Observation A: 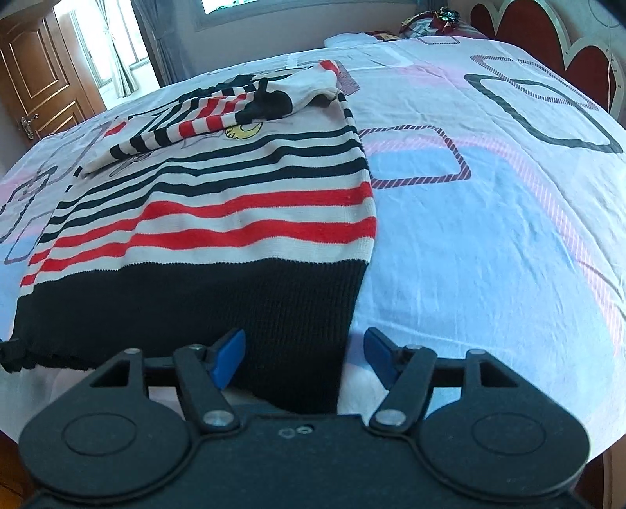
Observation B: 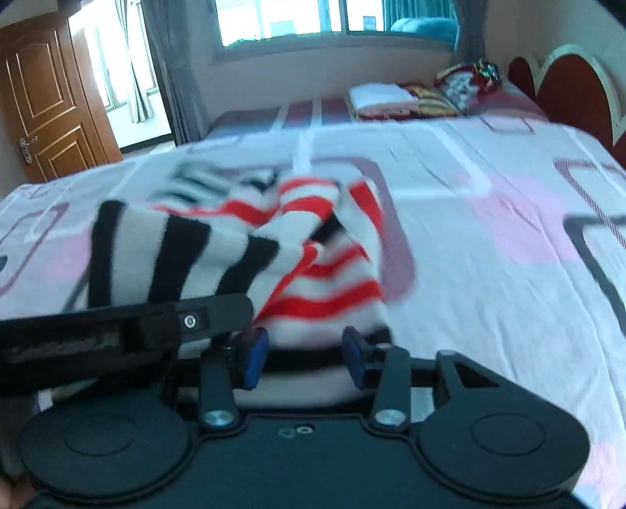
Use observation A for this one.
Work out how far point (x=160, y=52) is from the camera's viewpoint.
About 1408 millimetres.
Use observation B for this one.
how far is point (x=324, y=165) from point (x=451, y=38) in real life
About 1955 millimetres.
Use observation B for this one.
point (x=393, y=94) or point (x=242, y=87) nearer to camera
Point (x=393, y=94).
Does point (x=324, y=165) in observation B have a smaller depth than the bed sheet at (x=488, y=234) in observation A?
No.
